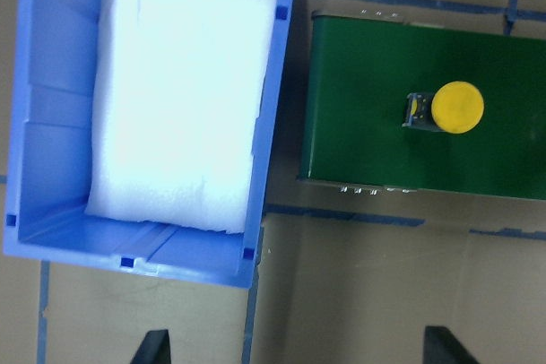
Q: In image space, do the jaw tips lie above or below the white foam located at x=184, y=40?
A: The jaw tips appear below the white foam located at x=184, y=40 in the picture.
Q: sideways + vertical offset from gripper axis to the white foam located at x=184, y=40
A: It's 0.091 m to the left and 0.176 m up.
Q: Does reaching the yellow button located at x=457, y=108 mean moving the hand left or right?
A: Right, I think.
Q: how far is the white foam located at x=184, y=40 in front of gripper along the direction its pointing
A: Around 0.274 m forward.
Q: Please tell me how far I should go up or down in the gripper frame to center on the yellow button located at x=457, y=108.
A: It's 0.101 m up.
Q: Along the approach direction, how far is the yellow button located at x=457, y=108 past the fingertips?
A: Estimated 0.163 m.
